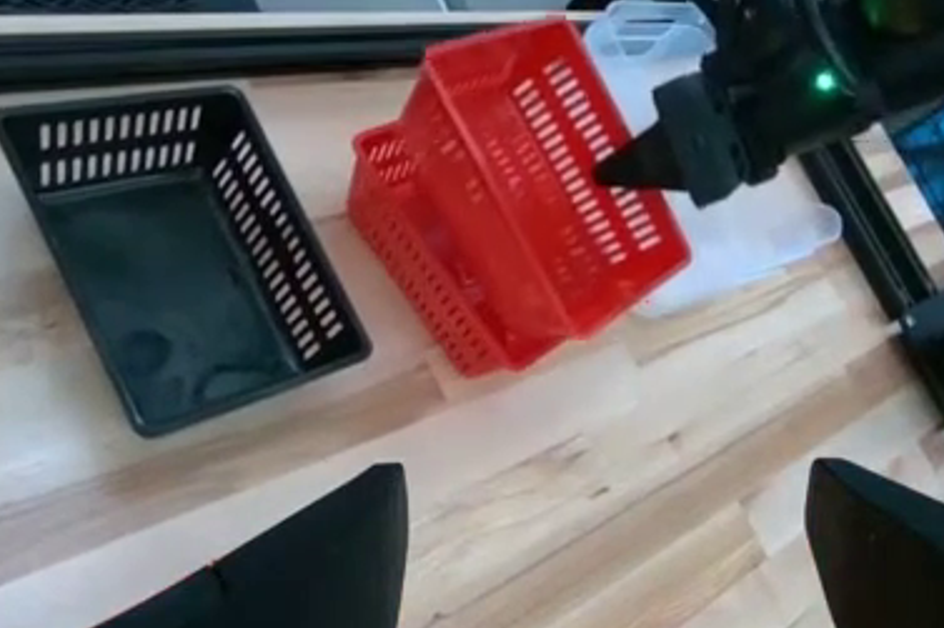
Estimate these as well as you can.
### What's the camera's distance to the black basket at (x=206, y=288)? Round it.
around 16 in

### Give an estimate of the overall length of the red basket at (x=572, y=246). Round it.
around 7 in

